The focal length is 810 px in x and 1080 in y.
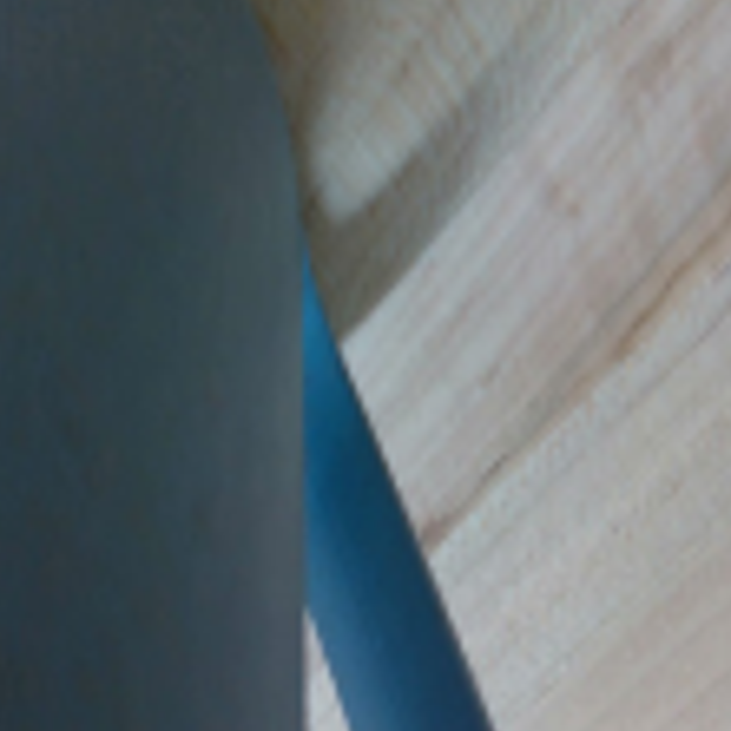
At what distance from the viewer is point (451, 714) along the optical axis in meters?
0.07

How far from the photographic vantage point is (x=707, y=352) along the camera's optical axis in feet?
0.40

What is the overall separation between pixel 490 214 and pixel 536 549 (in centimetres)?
4.7

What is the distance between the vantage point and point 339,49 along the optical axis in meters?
0.10

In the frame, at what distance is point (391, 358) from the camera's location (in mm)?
118

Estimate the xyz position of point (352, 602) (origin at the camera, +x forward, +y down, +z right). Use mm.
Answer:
(78, 17, -1)

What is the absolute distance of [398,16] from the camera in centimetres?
9.9

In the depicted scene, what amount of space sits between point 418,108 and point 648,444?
0.185 ft

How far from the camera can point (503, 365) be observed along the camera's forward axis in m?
0.12

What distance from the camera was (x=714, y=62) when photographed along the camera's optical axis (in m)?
0.10

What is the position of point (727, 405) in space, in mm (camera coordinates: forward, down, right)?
(127, 5, 56)

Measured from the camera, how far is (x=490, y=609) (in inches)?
5.49

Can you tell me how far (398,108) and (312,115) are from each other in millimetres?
11
